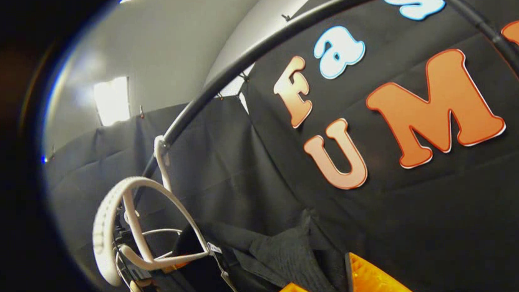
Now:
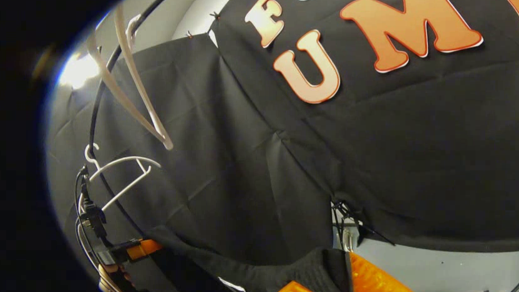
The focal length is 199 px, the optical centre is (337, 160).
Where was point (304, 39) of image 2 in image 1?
[333, 127]
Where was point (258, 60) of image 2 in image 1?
[289, 137]
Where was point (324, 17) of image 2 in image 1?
[351, 103]
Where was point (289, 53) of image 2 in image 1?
[319, 138]
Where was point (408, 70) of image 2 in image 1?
[432, 166]
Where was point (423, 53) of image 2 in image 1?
[446, 148]
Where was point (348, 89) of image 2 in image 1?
[375, 180]
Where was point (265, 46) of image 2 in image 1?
[295, 126]
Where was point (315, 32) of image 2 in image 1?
[343, 121]
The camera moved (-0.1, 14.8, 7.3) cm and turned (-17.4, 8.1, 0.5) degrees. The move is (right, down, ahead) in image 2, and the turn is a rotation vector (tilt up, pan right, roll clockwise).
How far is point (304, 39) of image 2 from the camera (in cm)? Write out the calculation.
Match in image 1: (333, 127)
Lens distortion: too large to triangulate
Depth ≈ 64.5 cm
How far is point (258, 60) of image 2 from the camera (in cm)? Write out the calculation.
Match in image 1: (289, 137)
Lens distortion: too large to triangulate
Depth ≈ 86.7 cm
